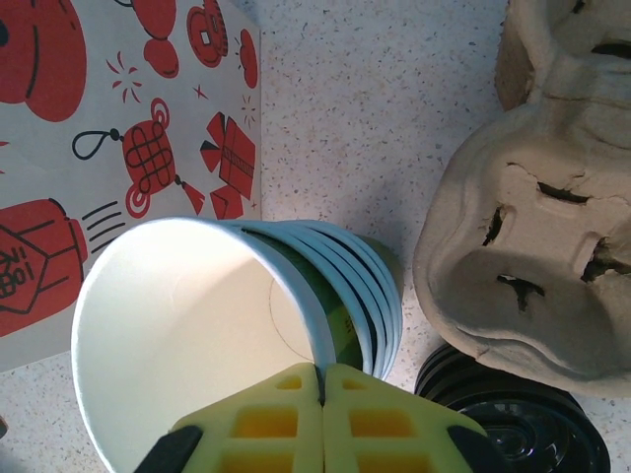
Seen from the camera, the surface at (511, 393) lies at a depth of 19 cm.
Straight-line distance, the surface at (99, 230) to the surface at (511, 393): 21 cm.
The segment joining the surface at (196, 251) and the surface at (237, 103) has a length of 17 cm.
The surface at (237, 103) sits 27 cm from the camera.
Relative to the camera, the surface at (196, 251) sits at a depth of 14 cm.
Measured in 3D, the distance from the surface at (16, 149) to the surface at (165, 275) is 7 cm.
